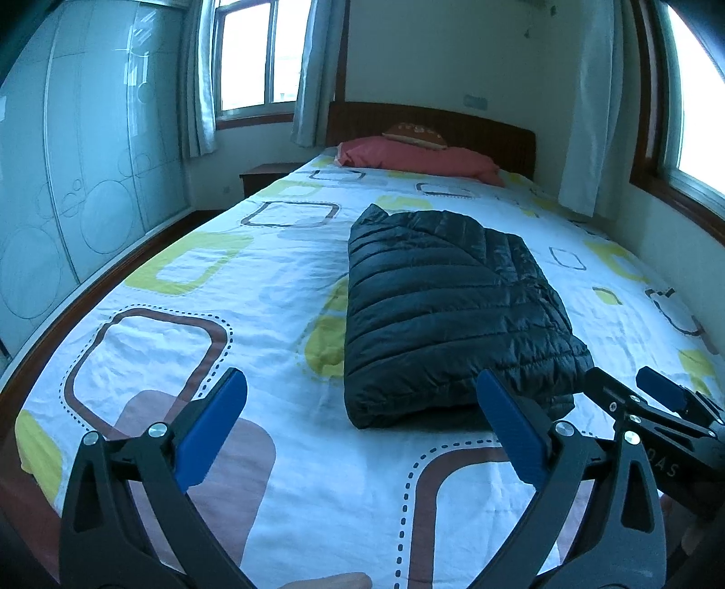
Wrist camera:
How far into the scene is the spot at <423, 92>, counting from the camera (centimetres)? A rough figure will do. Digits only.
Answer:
144
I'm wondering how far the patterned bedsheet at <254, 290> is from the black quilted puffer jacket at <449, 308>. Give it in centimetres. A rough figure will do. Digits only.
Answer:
30
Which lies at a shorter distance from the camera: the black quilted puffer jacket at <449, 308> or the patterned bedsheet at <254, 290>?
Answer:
black quilted puffer jacket
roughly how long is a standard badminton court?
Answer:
A standard badminton court is 13.4 metres long.
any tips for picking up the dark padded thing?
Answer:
Pinch a fold of the fabric near an edge and lift slowly, since it's soft and will sag.
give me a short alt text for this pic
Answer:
A gripper's view of a bedroom, with a dark quilted item lying on a bed.
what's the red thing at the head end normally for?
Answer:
resting your head on
